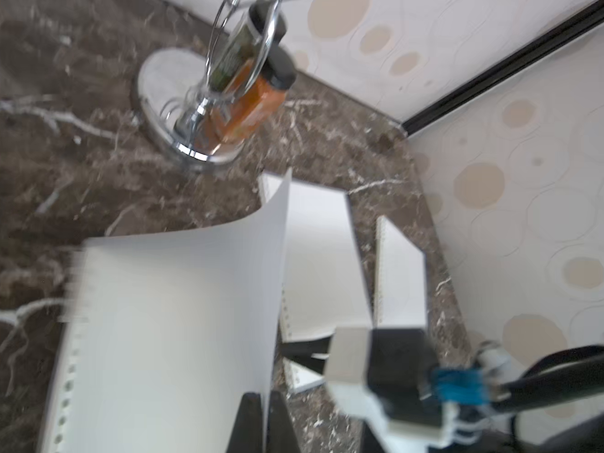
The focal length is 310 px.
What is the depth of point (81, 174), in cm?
28.1
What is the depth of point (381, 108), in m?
0.780
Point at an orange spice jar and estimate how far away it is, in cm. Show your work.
Position in the image: (231, 122)
Endpoints: (209, 146), (291, 60)
Size in the image = √((291 - 209)² + (146 - 60)²) = 119 px
True size ≈ 12.7 cm
Distance = focal length × true size / size in the image = 310 × 12.7 / 119 = 33.1 cm
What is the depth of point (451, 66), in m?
0.679
